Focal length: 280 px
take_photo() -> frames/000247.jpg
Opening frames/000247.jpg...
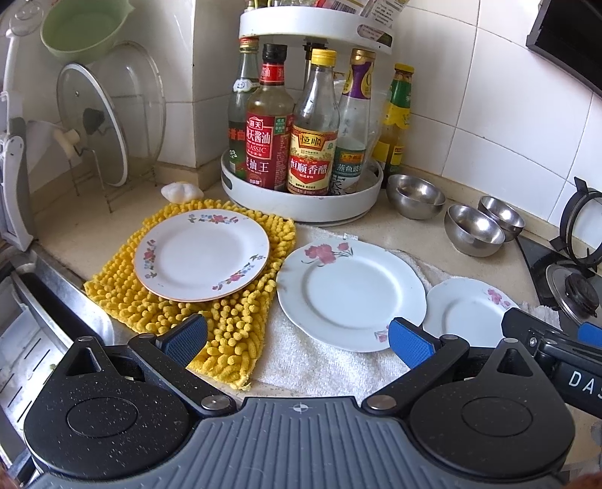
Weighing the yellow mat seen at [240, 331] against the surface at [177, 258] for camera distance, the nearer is the yellow mat seen at [240, 331].
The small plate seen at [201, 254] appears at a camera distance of 34 centimeters.
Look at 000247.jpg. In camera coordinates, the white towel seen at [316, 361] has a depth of 25 centimeters.
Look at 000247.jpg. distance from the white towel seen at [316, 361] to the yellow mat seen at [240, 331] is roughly 8 centimeters
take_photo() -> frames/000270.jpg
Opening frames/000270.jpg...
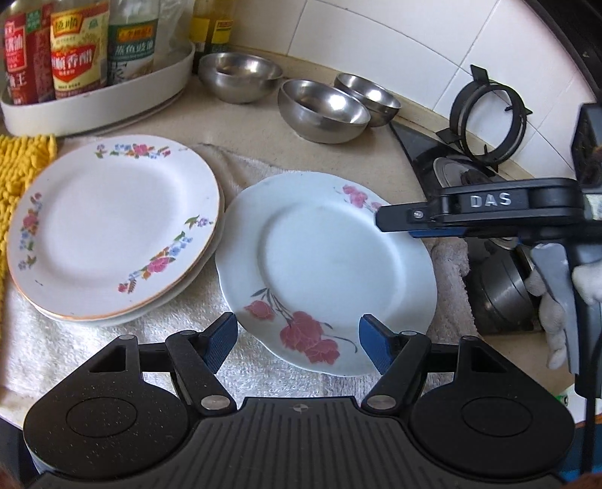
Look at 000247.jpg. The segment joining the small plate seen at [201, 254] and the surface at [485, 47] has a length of 66 centimeters.
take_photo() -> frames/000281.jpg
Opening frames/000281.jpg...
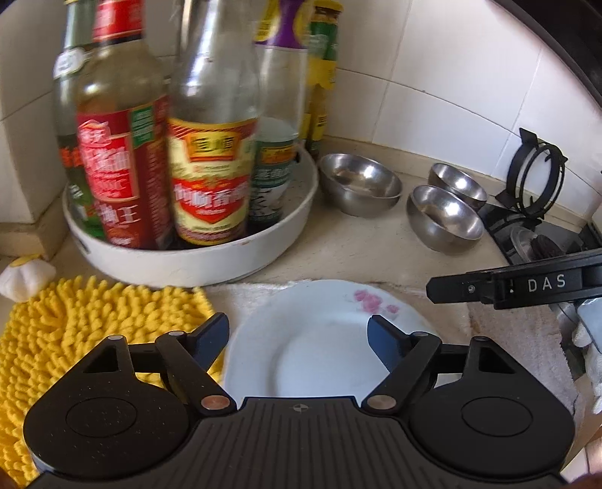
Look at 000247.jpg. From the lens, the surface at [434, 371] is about 7 centimeters away.
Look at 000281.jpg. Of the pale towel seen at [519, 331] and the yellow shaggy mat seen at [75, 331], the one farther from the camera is the pale towel.
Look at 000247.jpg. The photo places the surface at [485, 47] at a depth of 37 centimeters.
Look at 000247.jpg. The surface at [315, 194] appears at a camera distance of 40 centimeters.
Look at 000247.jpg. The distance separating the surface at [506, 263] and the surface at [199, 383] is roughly 54 centimeters.
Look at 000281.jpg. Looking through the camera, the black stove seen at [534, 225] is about 50 centimeters away.
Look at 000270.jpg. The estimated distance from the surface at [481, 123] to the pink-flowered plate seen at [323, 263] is 60 centimeters.
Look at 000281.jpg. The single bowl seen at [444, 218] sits 36 centimeters from the camera.
